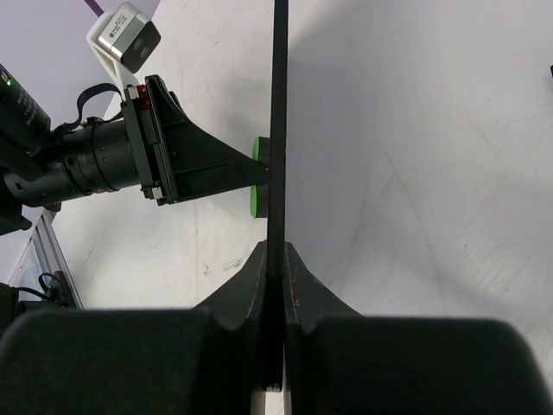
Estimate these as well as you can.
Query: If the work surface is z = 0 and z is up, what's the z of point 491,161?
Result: 0 mm.
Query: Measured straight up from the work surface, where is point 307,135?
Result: 0 mm.
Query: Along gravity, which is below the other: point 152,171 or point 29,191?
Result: Point 152,171.
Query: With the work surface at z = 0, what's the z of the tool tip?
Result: 133 mm.
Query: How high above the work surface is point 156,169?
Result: 114 mm.
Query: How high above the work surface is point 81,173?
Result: 148 mm.
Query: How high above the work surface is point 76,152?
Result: 156 mm.
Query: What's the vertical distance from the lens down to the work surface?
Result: 249 mm.
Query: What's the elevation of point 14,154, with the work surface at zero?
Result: 192 mm.
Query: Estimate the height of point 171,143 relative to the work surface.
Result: 111 mm.
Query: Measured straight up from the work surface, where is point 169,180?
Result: 108 mm.
